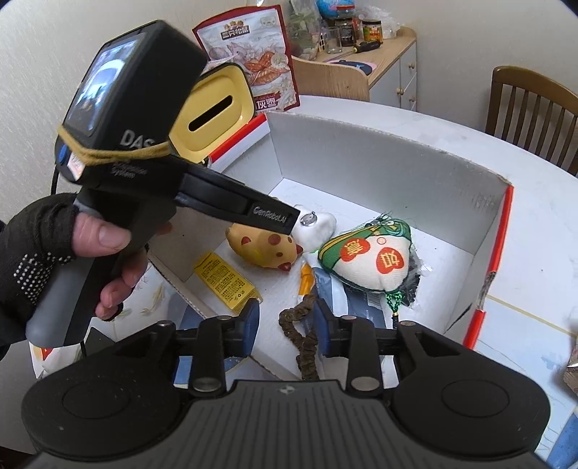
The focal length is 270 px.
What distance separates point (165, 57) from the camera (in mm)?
78

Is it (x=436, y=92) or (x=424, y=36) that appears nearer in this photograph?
(x=424, y=36)

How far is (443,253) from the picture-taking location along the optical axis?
247 millimetres

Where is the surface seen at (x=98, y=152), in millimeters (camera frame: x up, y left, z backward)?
(32, 68, -77)

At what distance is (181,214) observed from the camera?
0.840 ft

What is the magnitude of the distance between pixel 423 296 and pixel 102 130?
0.872ft

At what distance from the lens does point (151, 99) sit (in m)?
0.085

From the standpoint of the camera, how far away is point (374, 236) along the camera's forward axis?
0.192 m

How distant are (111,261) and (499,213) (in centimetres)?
27.2

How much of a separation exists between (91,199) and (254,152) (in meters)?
0.221

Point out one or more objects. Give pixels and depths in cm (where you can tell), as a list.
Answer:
- yellow leaflet (226, 281): 25.2 cm
- brown beaded cord (303, 339)

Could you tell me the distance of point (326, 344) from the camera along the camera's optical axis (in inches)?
3.74

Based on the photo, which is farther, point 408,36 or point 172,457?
point 408,36

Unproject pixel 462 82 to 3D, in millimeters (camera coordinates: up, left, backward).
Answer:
(587, -649, -712)

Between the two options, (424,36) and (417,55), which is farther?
(417,55)

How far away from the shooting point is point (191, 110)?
1.169 feet

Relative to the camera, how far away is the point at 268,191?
35.2cm

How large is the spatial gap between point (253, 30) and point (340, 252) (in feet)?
1.338
